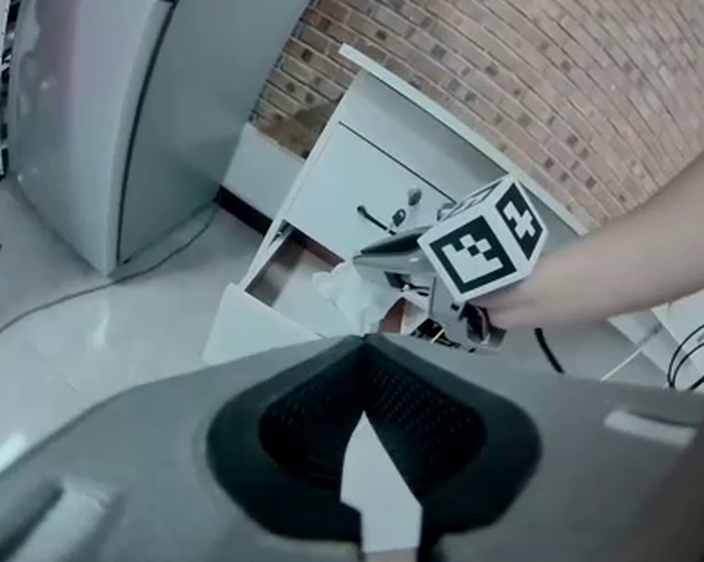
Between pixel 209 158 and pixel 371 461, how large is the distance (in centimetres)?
98.6

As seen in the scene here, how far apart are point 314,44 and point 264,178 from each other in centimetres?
51.5

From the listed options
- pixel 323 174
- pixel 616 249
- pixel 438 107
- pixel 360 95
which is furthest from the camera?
pixel 323 174

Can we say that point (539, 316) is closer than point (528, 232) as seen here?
No

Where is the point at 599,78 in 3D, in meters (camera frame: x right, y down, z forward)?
(0.848, -0.623, 0.546)

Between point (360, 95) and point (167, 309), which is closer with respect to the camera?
point (360, 95)

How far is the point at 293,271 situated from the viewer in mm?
605

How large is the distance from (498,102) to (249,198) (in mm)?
967

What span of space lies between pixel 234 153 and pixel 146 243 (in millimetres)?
454

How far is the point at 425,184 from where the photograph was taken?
0.367 metres

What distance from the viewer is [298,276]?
1.987ft

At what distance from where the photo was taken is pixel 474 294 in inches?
8.38

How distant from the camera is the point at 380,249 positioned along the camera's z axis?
1.023ft

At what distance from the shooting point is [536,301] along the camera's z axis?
0.687ft

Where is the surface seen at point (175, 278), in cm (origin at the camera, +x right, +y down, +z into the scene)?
(-52.5, 1.3, 75.8)

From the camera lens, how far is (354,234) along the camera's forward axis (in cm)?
44.2

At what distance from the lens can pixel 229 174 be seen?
95.4cm

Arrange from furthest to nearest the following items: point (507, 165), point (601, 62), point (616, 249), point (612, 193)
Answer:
point (612, 193)
point (601, 62)
point (507, 165)
point (616, 249)

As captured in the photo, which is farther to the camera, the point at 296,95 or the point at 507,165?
the point at 296,95

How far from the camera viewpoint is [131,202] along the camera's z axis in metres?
0.528

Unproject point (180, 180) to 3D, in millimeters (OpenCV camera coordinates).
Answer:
(-497, -263, 679)

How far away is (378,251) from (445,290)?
4.07 inches

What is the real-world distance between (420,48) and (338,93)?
0.306 m
